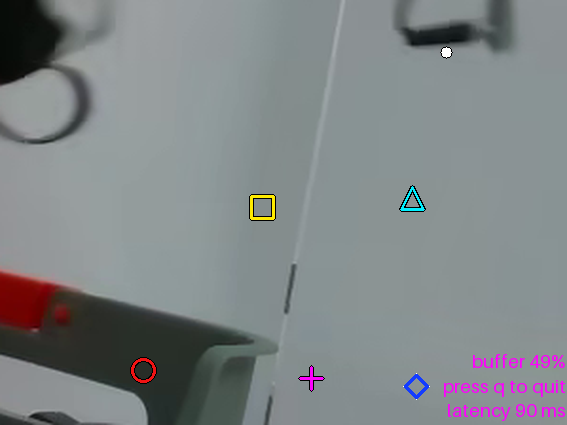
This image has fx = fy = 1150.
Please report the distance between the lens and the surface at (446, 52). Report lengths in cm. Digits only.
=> 95.8
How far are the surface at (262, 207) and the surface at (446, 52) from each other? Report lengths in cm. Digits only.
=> 19.9
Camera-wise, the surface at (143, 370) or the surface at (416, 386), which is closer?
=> surface at (143, 370)
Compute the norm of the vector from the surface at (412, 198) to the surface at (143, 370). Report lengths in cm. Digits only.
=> 50.3
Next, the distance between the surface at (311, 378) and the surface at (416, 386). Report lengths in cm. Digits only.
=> 9.2
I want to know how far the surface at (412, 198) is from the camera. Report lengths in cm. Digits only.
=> 95.7
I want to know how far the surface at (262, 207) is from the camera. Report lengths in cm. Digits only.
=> 93.0
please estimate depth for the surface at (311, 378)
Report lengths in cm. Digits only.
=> 97.5
